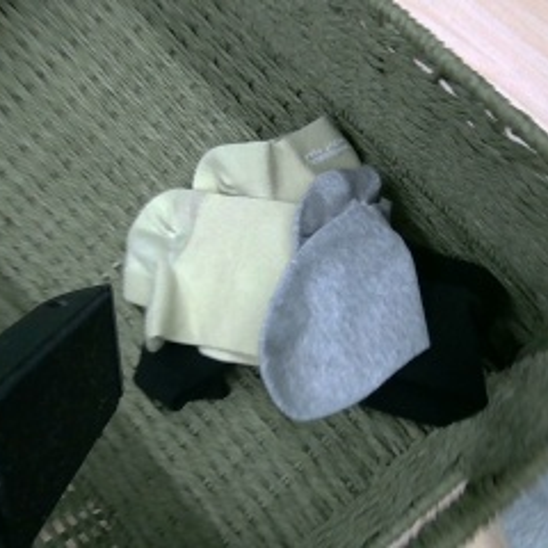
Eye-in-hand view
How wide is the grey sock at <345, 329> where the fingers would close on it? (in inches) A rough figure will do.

3 inches

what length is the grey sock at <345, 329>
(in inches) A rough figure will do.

4 inches

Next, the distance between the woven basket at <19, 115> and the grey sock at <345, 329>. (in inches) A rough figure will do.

10 inches

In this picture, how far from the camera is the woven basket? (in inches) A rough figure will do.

12 inches

